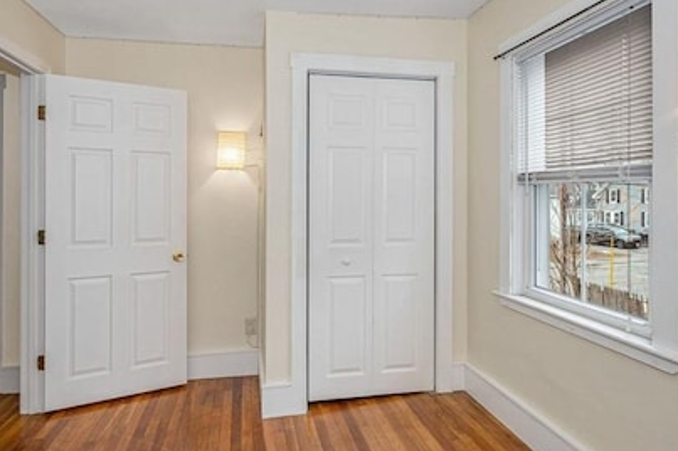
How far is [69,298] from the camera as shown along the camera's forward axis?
279 centimetres

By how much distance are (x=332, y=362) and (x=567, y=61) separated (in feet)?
7.10

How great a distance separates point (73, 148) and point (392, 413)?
8.35 ft

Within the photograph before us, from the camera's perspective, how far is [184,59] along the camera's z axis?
10.6 feet

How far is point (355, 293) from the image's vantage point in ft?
9.66

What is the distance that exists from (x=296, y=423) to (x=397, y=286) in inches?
40.2

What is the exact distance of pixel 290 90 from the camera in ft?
8.88

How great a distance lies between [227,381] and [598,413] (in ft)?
7.66

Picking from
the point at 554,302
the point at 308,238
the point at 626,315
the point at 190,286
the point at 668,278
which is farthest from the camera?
the point at 190,286

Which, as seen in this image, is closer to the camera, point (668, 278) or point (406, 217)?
point (668, 278)

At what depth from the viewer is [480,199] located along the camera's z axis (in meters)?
2.87

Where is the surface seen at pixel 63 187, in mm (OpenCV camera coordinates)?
(-1711, -239, 2716)

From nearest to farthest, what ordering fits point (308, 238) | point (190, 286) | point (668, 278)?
point (668, 278) < point (308, 238) < point (190, 286)

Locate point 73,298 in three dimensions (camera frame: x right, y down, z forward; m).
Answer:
(-1.67, 0.45, 2.80)

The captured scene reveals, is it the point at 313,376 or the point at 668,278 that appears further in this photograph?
the point at 313,376

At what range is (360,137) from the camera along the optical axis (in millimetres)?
2875

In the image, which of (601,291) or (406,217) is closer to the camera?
(601,291)

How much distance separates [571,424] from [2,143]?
143 inches

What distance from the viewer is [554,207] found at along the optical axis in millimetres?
2468

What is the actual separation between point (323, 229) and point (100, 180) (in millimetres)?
1461

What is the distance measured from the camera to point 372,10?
8.94 ft

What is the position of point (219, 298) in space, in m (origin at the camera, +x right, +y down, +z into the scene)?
(-0.91, 0.54, 3.42)

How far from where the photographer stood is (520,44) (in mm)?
2381
